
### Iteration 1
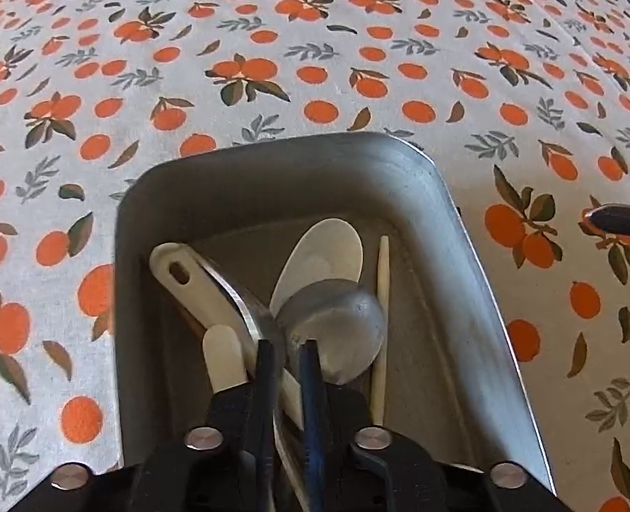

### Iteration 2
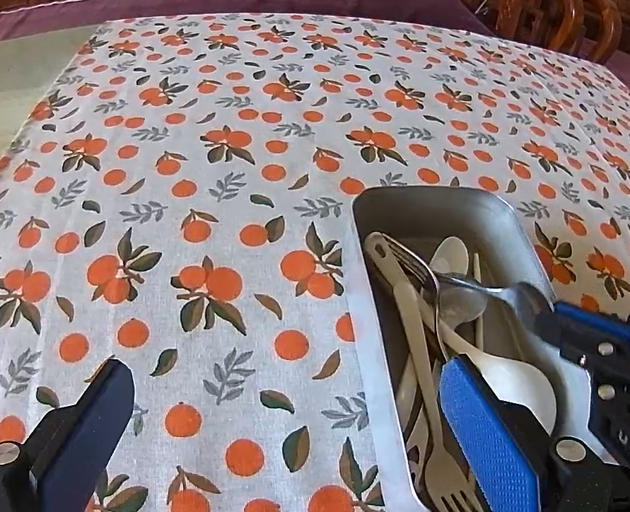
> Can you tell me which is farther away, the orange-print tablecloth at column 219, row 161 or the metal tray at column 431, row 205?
orange-print tablecloth
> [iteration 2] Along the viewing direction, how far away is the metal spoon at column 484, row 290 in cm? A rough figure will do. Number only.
28
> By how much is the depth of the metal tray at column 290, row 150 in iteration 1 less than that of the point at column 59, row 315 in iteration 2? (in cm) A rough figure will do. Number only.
9
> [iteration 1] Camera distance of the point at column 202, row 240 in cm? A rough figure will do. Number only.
20
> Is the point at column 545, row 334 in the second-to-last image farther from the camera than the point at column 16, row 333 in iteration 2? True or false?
false
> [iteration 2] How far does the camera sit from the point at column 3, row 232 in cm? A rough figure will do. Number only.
29
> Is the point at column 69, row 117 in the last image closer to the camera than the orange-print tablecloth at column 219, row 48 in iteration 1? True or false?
false
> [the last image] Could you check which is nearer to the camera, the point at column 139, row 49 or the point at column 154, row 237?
point at column 154, row 237
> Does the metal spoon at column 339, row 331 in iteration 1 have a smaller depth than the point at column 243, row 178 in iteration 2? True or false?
true
